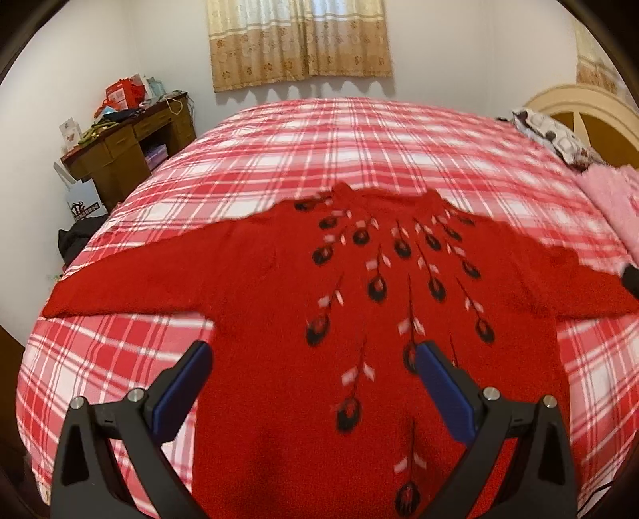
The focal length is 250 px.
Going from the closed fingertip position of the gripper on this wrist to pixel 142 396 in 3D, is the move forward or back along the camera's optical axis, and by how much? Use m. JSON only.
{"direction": "back", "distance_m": 0.070}

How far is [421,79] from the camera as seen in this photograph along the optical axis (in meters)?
1.406

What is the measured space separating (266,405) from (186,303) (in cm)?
14.2

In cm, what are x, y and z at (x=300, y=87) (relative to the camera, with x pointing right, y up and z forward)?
(-10.3, 156.2, 162.8)

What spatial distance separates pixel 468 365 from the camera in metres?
0.169

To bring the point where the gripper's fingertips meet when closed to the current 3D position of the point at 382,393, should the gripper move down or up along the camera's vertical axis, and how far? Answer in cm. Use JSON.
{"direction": "down", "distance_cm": 5.9}

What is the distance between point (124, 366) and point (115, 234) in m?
0.287

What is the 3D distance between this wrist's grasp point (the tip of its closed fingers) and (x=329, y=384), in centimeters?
7.1

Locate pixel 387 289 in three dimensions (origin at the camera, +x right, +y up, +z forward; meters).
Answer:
(0.074, -0.016, 0.233)

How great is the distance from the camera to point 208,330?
8.76 inches

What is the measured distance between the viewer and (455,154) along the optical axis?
46.7cm

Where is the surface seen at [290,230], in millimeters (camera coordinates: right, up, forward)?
(-28, 53, 305)

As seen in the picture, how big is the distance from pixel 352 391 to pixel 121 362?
23.9 centimetres

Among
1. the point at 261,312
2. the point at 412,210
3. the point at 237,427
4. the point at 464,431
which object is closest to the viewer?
the point at 464,431

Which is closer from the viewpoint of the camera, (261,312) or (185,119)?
(261,312)

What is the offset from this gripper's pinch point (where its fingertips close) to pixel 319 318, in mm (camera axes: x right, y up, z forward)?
(7, -6, 88)

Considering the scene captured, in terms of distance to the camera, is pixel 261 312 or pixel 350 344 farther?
pixel 261 312

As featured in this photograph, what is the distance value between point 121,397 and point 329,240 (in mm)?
295

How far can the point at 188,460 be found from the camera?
0.138 m

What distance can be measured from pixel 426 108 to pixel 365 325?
3.947 feet

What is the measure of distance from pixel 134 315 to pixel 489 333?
38.8cm

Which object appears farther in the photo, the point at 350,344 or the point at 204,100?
the point at 204,100

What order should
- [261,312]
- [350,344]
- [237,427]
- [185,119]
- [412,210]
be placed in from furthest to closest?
[185,119] → [412,210] → [261,312] → [350,344] → [237,427]

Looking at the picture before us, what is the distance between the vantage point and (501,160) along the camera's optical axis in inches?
18.40

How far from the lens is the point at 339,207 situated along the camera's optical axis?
0.329 metres

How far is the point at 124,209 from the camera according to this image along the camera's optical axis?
1.370 feet

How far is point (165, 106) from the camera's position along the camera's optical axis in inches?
54.39
